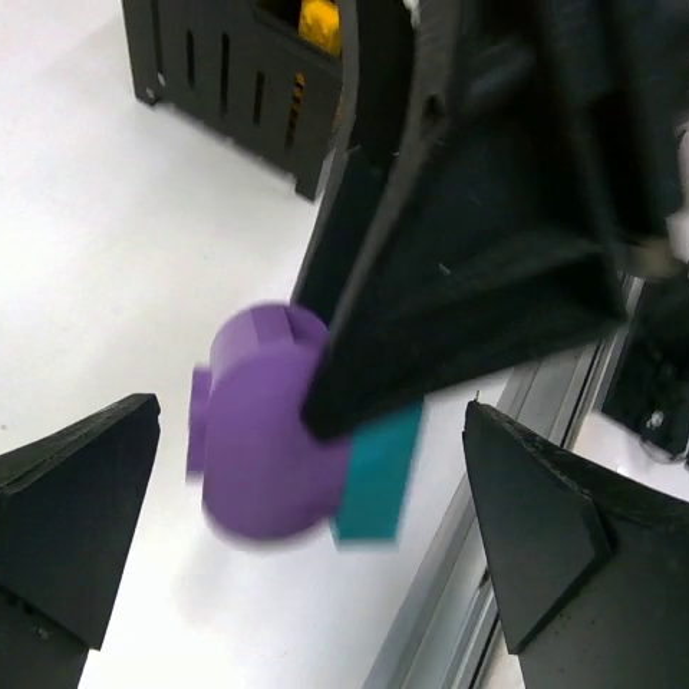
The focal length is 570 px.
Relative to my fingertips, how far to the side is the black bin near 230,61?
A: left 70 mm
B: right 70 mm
A

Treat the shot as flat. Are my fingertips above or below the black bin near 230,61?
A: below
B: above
A

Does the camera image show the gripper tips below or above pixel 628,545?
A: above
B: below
A

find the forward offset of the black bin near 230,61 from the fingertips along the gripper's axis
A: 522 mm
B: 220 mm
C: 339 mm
C

